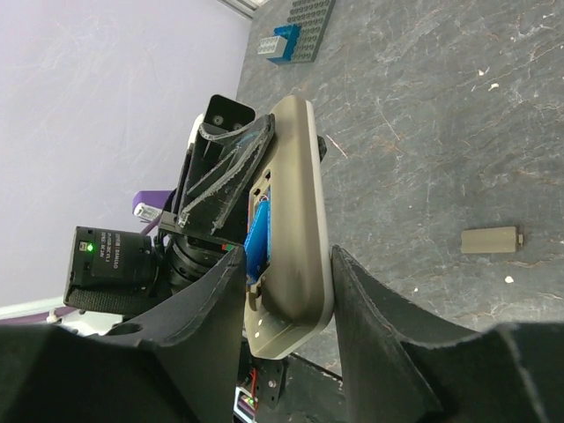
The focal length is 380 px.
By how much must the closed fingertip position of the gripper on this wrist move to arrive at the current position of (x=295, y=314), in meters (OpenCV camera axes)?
(0.002, 0.018, -0.017)

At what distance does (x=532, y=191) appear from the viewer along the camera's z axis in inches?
13.51

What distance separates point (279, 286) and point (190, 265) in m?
0.154

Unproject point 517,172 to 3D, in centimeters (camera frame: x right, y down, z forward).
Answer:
(22.7, -3.8, 35.8)

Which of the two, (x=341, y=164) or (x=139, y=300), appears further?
(x=341, y=164)

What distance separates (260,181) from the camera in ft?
0.626

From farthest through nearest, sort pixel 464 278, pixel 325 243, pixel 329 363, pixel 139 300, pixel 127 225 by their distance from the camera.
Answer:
1. pixel 127 225
2. pixel 329 363
3. pixel 464 278
4. pixel 139 300
5. pixel 325 243

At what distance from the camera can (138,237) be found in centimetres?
29.4

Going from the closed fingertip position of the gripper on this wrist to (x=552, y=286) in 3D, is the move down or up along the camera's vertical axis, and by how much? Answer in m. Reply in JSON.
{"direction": "down", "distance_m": 0.047}

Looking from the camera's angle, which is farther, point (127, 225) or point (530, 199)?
point (127, 225)

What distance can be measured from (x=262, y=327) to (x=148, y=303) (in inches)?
7.35

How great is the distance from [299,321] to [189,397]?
0.229 feet

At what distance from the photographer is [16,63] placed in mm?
690

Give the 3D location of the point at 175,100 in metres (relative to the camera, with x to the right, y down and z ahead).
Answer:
(-0.237, -0.249, 0.857)

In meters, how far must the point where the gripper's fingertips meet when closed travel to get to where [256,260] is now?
0.018

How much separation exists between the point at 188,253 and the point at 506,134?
0.327 metres

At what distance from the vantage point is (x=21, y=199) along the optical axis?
698 mm

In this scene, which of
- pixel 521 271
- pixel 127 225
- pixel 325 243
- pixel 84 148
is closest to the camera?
pixel 325 243

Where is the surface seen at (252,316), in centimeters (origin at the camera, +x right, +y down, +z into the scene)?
(-1.2, 4.3, 15.5)

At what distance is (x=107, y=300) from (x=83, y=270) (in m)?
0.035

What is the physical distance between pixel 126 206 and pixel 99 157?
0.112 meters

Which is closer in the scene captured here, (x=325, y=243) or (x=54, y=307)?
(x=325, y=243)

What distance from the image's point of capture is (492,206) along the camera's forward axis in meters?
0.370

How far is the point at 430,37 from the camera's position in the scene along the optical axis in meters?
0.477

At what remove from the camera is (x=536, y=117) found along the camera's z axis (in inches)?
13.95

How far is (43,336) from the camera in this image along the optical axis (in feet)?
0.111

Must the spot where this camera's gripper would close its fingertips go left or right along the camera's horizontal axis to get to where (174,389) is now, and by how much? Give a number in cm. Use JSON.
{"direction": "left", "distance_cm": 1.9}
